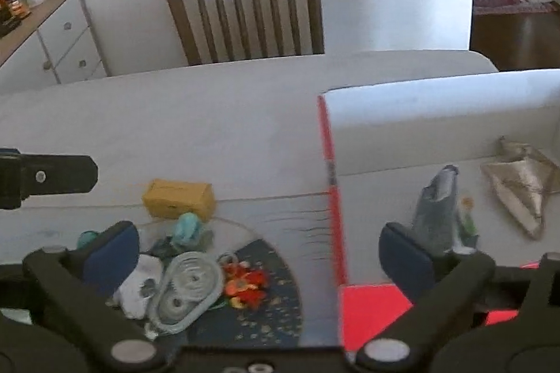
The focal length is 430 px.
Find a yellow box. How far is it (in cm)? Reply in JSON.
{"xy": [179, 196], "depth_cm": 44.0}
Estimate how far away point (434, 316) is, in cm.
6.5
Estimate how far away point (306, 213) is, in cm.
43.5
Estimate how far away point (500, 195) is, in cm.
37.3
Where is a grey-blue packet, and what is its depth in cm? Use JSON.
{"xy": [435, 208], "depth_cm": 33.0}
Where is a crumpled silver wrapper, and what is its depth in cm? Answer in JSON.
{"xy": [525, 185], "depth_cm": 35.7}
